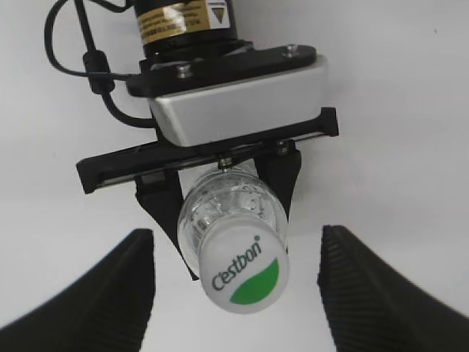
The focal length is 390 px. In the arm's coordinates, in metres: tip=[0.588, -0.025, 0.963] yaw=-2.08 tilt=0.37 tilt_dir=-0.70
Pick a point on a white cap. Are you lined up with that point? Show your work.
White cap: at (244, 265)
Going straight down, the gripper lands at: (236, 246)
Offset right in the image ≈ 0.003 m
Offset up in the image ≈ -0.007 m
Image right, in the arm's axes = (cos(yaw), sin(yaw)) = (cos(-2.08), sin(-2.08)) = (-0.487, -0.873)
Image up, in the arm's axes = (-sin(yaw), cos(yaw)) = (0.873, -0.487)
Move = offset right × image right + offset up × image up = 0.003 × (-0.487, -0.873) + (-0.007) × (0.873, -0.487) = (-0.008, 0.001) m
New position = tip + move = (0.588, -0.025) + (-0.008, 0.001) = (0.580, -0.024) m
Length of the move = √((-0.008)² + 0.001²) = 0.008 m
Lined up (within 0.02 m)? 0.008 < 0.02, so yes
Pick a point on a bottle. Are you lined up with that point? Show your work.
Bottle: at (232, 219)
Going straight down, the gripper lands at: (236, 246)
Offset right in the image ≈ -0.001 m
Offset up in the image ≈ 0.008 m
Image right, in the arm's axes = (cos(yaw), sin(yaw)) = (cos(-2.08), sin(-2.08)) = (-0.487, -0.873)
Image up, in the arm's axes = (-sin(yaw), cos(yaw)) = (0.873, -0.487)
Move = offset right × image right + offset up × image up = -0.001 × (-0.487, -0.873) + 0.008 × (0.873, -0.487) = (0.007, -0.003) m
New position = tip + move = (0.588, -0.025) + (0.007, -0.003) = (0.595, -0.028) m
Length of the move = √(0.007² + (-0.003)²) = 0.008 m
Lined up (within 0.02 m)? 0.008 < 0.02, so yes
